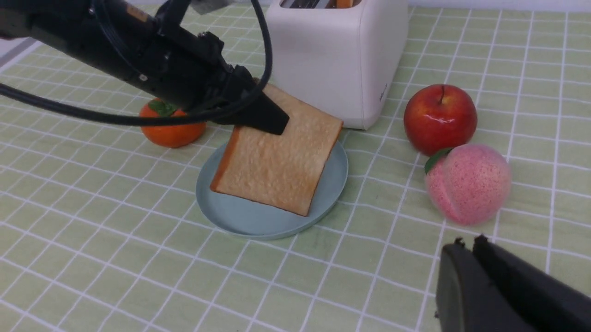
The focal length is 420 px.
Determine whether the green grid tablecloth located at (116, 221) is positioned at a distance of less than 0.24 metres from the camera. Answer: nope
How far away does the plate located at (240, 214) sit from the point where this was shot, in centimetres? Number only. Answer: 49.8
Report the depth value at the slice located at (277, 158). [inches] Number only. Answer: 17.0
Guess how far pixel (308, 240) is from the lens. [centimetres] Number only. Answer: 46.1
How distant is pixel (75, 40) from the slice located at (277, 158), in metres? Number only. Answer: 0.204
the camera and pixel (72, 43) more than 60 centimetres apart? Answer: nope
